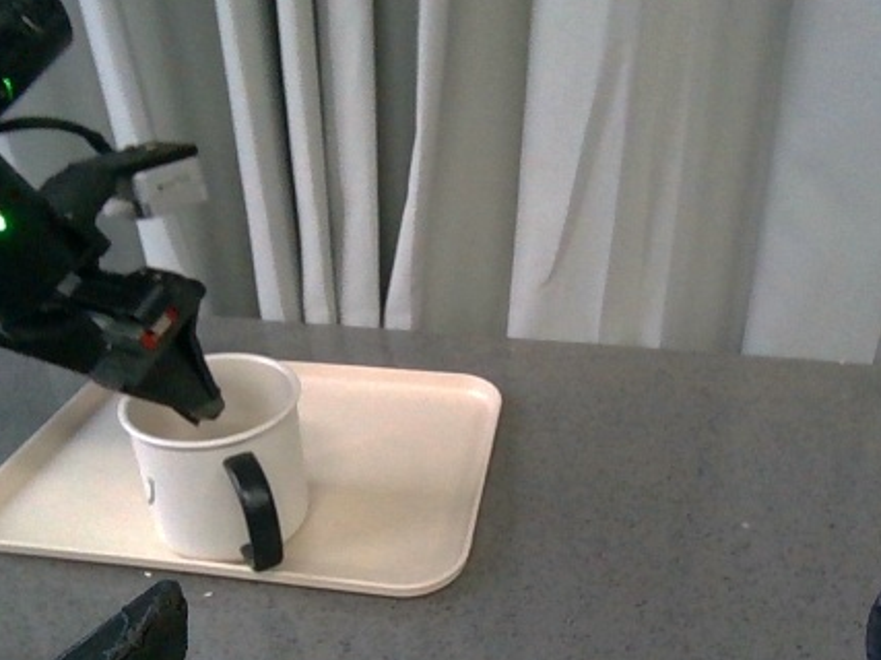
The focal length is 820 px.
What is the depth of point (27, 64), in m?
0.309
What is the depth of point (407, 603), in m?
0.432
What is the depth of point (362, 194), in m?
0.634
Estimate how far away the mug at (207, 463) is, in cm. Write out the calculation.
True size ≈ 8.5 cm
Edge pixels: (139, 469), (301, 456)
Size in the image = √((301 − 139)² + (469 − 456)²) = 163 px
Depth = focal length × true size ÷ size in the image = 820 × 8.5 ÷ 163 = 42.8 cm
